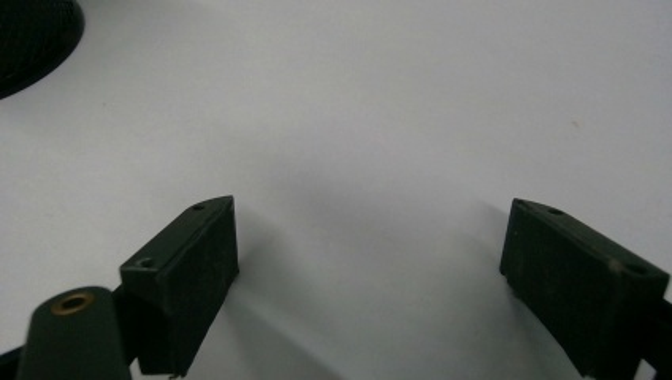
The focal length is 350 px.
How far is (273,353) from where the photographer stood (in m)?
0.091

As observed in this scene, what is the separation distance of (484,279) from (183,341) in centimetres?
8.0

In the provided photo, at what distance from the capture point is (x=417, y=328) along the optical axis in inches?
3.67

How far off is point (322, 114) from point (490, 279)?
0.262ft

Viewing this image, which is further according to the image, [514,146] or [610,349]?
[514,146]

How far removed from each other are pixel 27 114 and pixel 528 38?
0.208 m

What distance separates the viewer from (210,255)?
0.074 m

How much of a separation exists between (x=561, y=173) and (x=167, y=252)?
0.399 feet

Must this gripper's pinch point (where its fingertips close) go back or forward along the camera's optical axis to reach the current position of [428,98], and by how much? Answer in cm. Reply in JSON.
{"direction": "forward", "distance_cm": 2.1}

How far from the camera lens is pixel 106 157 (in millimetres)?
122

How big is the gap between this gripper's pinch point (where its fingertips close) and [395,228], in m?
0.012

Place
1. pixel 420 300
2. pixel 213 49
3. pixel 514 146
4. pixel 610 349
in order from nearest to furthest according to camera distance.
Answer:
pixel 610 349 → pixel 420 300 → pixel 514 146 → pixel 213 49

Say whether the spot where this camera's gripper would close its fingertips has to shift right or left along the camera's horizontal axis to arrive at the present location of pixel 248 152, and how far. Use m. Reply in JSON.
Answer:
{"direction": "left", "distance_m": 0.040}

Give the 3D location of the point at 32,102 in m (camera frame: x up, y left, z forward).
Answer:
(0.035, 0.119, 0.135)

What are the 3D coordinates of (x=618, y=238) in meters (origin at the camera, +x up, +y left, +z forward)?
(-0.015, -0.087, 0.105)

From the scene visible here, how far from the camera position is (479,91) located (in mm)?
135

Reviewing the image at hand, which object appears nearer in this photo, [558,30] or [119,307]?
[119,307]

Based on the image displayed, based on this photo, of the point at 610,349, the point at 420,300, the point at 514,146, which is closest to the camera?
the point at 610,349

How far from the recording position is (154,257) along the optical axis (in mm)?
60

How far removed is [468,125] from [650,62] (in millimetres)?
88

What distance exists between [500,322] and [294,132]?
8.9 cm

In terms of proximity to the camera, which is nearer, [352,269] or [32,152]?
[352,269]

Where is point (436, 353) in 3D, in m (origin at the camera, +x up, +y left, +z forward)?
(-0.043, -0.027, 0.090)

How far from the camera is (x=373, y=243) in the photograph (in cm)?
10.5

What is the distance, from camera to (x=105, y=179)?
11.7cm

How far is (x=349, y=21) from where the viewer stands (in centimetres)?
15.7

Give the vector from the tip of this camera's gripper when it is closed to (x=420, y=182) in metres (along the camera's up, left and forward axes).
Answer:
(0.009, -0.020, 0.003)
